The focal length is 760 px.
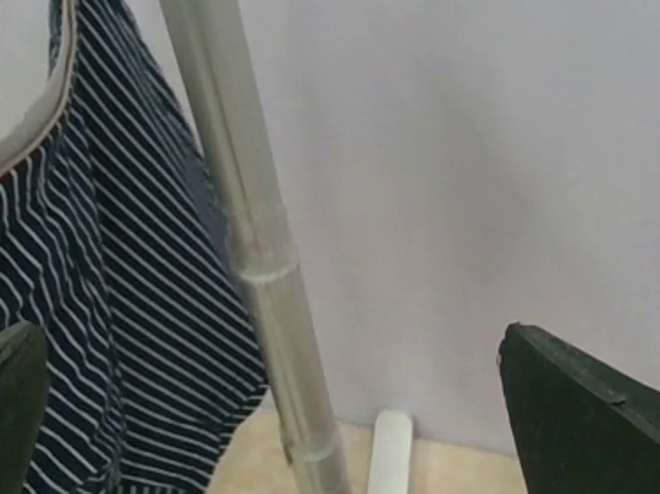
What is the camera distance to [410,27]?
39.7cm

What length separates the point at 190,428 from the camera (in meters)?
0.336

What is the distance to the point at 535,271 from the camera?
0.476 m

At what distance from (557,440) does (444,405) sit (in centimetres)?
47.4

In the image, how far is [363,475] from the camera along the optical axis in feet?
1.953

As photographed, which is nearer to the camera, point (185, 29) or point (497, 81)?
point (185, 29)

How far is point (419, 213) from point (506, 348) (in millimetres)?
326

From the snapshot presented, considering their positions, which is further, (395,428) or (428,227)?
(395,428)

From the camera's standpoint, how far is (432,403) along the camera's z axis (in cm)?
58.8

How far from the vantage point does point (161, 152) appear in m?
0.289

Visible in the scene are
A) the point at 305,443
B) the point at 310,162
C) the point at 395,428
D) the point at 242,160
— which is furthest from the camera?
the point at 395,428

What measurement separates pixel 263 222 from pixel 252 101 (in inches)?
1.54

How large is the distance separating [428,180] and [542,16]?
12.0cm

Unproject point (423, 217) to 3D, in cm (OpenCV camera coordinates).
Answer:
(5.7, -1.9, 47.6)

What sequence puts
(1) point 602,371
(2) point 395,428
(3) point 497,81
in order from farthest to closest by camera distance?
(2) point 395,428
(3) point 497,81
(1) point 602,371

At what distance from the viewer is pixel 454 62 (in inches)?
15.86

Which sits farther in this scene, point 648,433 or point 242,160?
point 242,160

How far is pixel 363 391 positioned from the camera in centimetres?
60.6

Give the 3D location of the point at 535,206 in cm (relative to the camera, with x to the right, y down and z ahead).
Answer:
(11.9, -2.4, 44.6)

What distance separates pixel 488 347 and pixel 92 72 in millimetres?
355

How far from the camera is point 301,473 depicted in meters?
0.324

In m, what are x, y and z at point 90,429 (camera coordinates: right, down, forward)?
(-0.088, 0.067, 0.275)

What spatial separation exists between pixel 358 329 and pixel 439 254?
0.338ft
